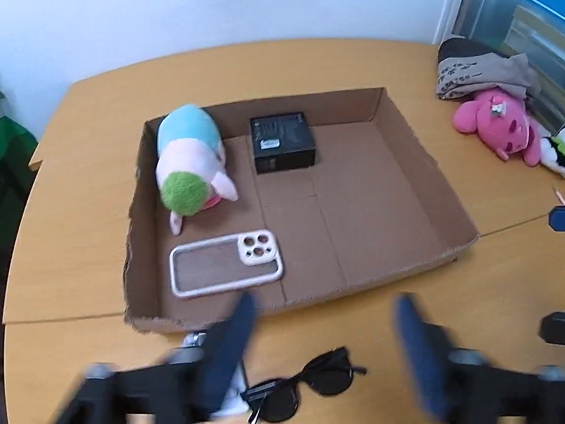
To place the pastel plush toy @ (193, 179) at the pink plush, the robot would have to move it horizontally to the right in the image.
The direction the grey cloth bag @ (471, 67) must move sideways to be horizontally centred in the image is left.
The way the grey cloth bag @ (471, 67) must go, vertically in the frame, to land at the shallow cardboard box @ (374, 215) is down.
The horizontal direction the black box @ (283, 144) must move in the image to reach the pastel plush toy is left.
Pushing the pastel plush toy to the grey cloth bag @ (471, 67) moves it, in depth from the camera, farther
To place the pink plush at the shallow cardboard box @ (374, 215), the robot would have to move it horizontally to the left in the image.
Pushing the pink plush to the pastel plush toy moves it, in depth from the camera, closer
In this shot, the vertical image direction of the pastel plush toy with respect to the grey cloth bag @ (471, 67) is down.
